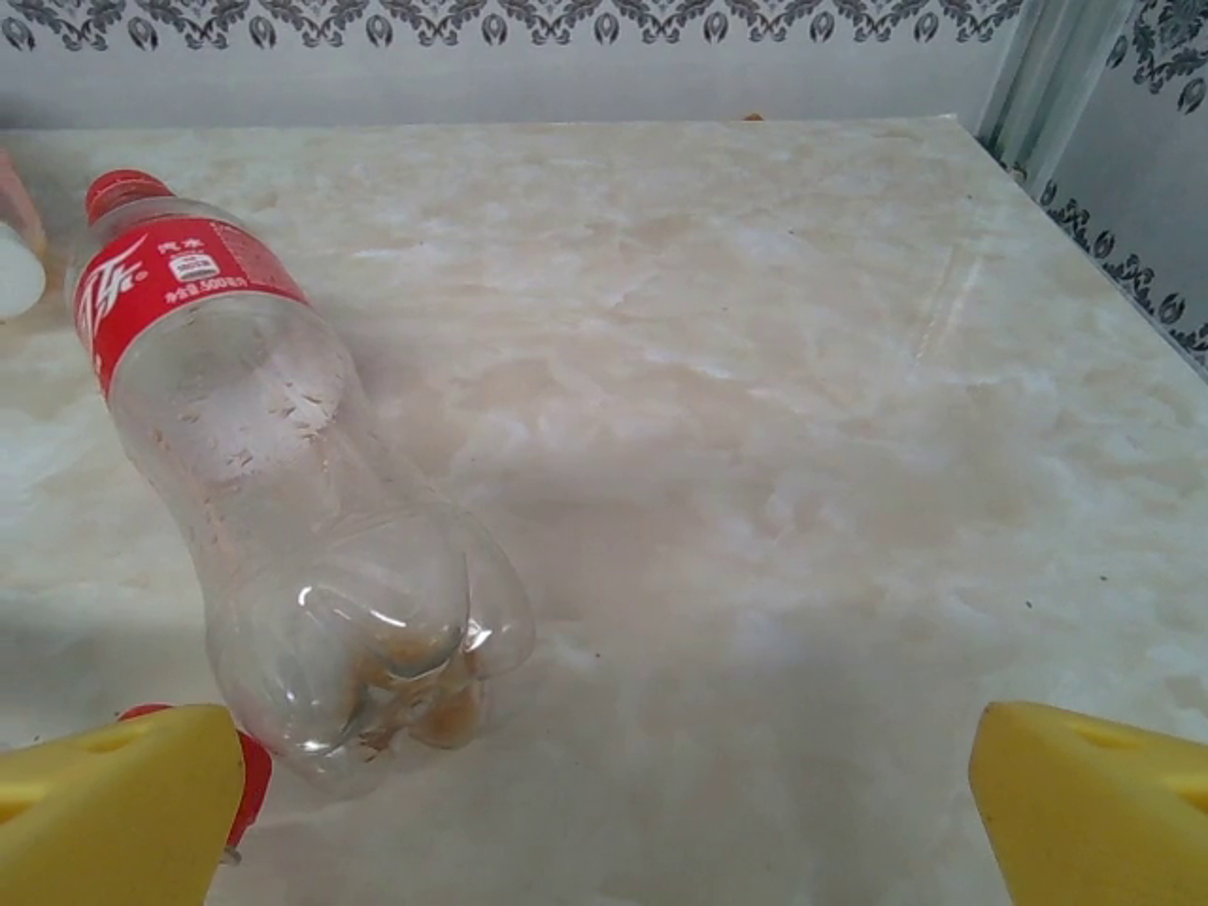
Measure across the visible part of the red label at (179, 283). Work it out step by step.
Real span ≈ 5.4 cm
Edge pixels: (78, 331), (263, 245)
Span in the image = √((263 − 78)² + (331 − 245)²) = 204 px
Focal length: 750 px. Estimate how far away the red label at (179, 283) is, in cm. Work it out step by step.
Distance = focal length × real span ÷ span in the image = 750 × 5.4 ÷ 204 = 19.9 cm
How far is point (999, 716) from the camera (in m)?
0.089
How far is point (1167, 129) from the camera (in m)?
0.359
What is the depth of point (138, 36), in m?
0.376
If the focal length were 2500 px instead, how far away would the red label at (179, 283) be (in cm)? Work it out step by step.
Distance = focal length × real span ÷ span in the image = 2500 × 5.4 ÷ 204 = 66.2 cm
